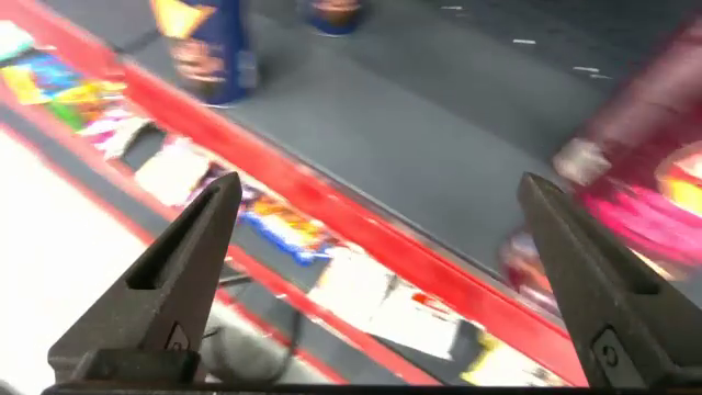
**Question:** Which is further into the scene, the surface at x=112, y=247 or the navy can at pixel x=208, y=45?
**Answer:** The surface at x=112, y=247

